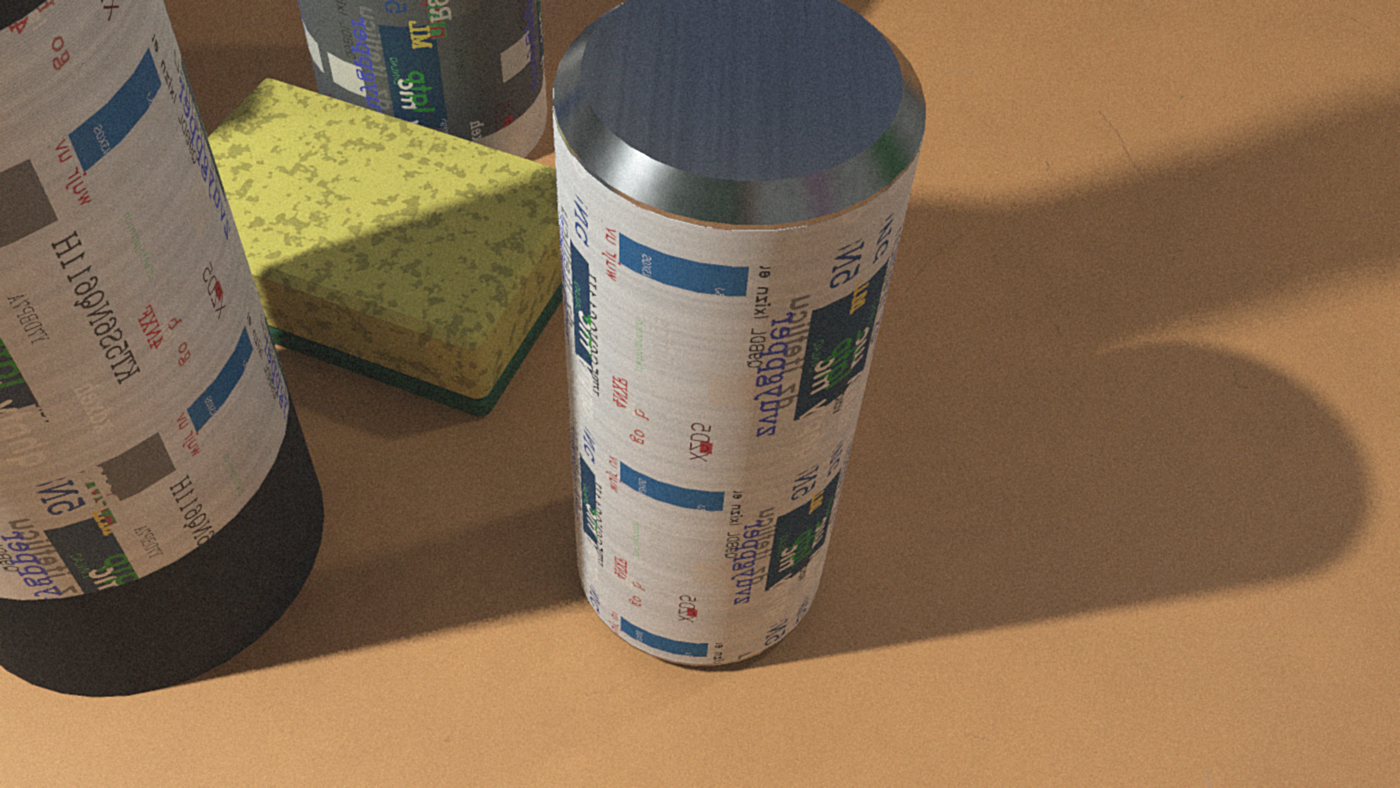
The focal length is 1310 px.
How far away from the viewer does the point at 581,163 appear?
177 millimetres

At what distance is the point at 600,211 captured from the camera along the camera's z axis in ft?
0.588

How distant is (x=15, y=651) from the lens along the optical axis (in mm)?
251

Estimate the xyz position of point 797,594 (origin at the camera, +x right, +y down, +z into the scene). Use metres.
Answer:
(0.019, 0.040, 0.261)

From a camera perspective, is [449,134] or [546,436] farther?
[449,134]

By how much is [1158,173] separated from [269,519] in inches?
10.26

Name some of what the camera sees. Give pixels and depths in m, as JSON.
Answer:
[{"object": "can", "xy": [722, 301], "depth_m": 0.182}]

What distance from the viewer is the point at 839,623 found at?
0.281 meters

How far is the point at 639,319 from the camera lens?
190mm

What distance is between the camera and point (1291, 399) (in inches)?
12.81

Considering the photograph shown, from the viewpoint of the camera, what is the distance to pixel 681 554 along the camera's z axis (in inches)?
9.27

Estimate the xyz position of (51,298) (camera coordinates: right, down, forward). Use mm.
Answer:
(-91, -13, 184)

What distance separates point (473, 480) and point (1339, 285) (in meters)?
0.233

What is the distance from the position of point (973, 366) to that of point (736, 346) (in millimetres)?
152

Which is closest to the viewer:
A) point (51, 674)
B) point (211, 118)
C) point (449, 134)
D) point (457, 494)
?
point (51, 674)

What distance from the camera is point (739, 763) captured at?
0.261 meters

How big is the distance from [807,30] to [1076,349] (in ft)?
0.553
